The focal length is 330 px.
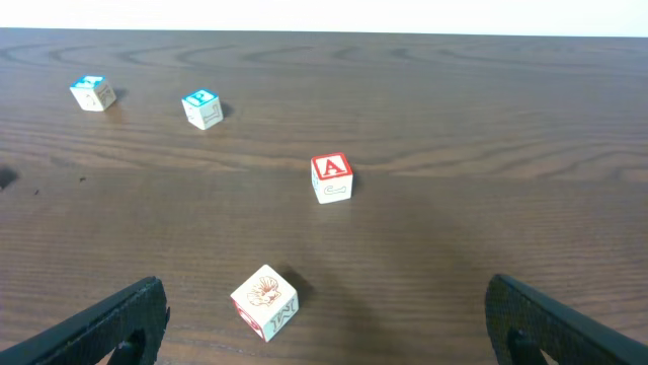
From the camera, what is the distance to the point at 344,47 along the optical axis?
1.706ft

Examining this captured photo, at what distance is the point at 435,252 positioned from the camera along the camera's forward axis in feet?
0.850

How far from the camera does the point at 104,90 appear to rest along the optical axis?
394 millimetres

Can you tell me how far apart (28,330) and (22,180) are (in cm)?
16.7

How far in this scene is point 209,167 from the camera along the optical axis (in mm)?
328

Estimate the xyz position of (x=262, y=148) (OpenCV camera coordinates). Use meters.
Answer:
(-0.061, -0.034, 0.347)

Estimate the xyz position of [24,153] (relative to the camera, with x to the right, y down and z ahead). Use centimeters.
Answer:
(-31.2, -2.9, 34.3)

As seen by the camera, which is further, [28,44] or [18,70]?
[28,44]

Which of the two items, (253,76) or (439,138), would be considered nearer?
(439,138)

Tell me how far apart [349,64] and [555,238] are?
0.338 metres

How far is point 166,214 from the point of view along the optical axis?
0.940 feet

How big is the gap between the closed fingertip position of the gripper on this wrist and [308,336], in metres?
0.139

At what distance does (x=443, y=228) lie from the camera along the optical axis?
27.6 cm

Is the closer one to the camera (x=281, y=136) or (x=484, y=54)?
(x=281, y=136)

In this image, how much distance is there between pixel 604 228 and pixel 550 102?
0.198 meters

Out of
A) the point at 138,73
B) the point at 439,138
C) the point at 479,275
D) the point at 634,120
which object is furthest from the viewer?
the point at 138,73

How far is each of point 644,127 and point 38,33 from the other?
0.897 m

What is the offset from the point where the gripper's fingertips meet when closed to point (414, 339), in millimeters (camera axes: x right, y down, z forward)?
(62, 69, 119)

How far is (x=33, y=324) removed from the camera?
0.221 meters

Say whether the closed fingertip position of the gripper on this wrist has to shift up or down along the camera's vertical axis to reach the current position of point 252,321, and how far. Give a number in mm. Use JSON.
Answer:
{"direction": "down", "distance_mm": 53}

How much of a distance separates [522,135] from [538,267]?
172mm

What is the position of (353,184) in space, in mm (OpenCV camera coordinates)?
(31, 3, 311)

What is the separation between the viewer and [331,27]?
566 millimetres

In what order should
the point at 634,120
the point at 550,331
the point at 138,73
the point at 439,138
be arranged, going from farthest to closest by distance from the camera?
the point at 138,73 > the point at 634,120 > the point at 439,138 > the point at 550,331

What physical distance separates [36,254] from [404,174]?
320 mm

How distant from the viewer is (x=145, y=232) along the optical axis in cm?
27.3

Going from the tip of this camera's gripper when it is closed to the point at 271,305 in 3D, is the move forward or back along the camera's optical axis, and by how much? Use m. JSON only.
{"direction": "forward", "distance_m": 0.105}
